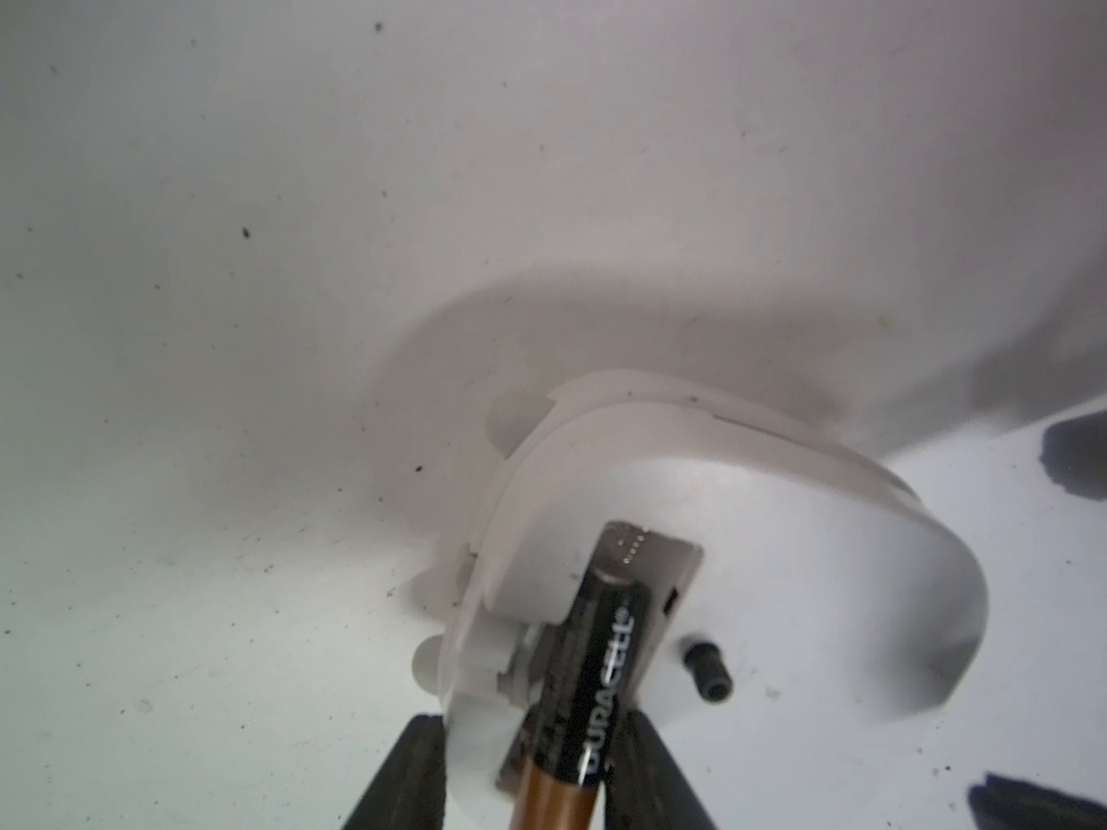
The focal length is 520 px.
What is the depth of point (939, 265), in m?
0.099
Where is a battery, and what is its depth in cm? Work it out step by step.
Location: (598, 637)
Edges: (538, 709), (614, 729)
Apparent span = √((614 - 538)² + (729 - 709)²) = 79 px
Actual span ≈ 1.3 cm
Distance from the camera = focal length × actual span / apparent span = 520 × 1.3 / 79 = 8.6 cm
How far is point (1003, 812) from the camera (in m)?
0.084
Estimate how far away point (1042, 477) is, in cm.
11.9
